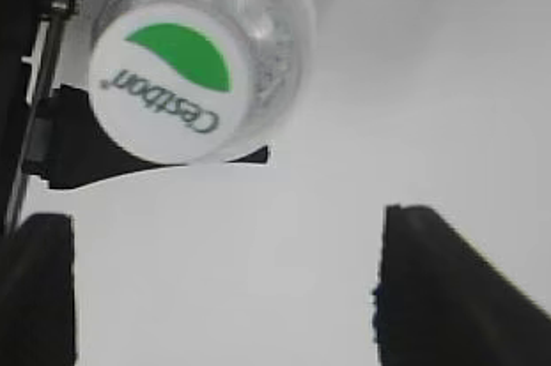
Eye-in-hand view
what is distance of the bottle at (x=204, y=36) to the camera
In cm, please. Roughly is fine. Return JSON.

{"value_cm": 16}

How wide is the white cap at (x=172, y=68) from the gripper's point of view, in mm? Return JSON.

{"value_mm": 30}

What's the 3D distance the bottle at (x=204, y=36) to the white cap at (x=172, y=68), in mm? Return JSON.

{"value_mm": 8}

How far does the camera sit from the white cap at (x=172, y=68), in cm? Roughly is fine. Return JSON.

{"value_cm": 16}

